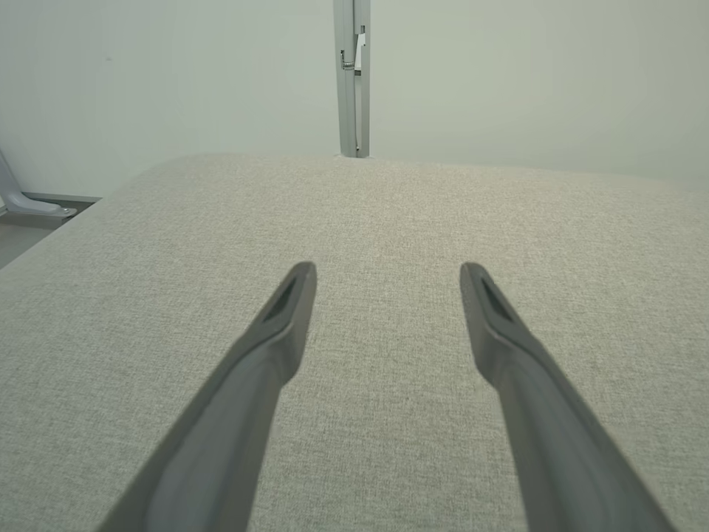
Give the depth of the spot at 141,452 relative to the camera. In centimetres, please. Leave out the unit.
19.9
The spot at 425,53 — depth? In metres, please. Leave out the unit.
0.646
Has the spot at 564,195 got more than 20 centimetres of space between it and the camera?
yes
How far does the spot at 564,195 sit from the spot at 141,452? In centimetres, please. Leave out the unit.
41.9
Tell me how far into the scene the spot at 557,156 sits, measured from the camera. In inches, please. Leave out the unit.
28.0
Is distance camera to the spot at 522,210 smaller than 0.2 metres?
no
